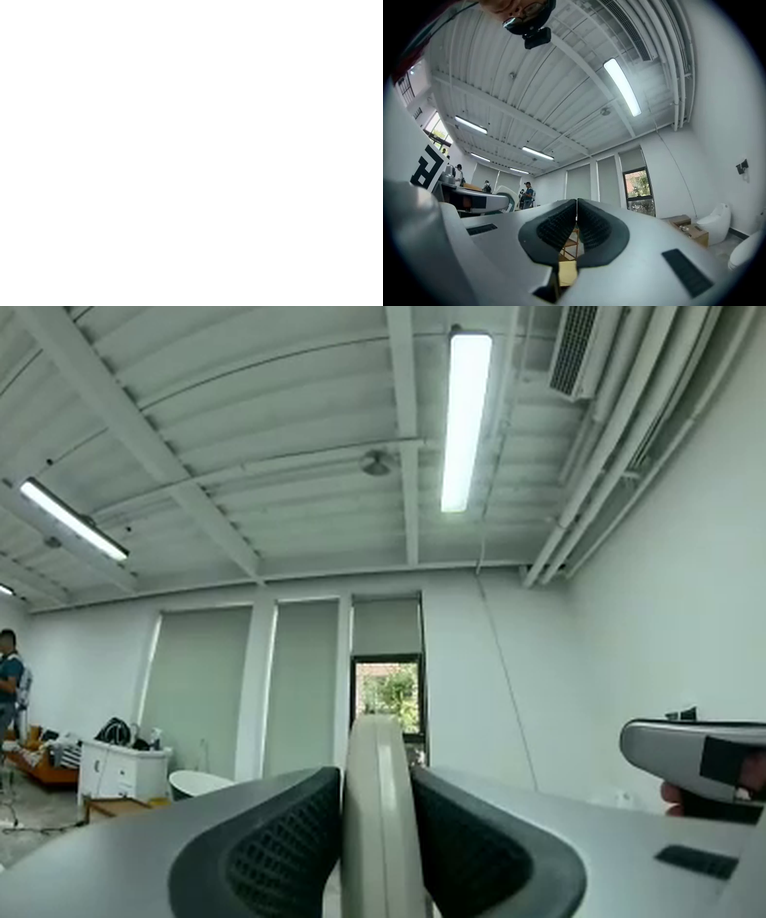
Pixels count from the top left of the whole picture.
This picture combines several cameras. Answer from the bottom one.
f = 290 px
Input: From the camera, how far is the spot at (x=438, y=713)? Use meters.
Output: 2.77
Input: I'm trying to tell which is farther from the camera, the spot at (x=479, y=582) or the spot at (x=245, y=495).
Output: spot at (x=479, y=582)
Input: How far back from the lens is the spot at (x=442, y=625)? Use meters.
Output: 3.15
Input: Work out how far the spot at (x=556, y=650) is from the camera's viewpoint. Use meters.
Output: 2.84
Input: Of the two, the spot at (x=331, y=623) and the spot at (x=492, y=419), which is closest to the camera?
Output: spot at (x=492, y=419)
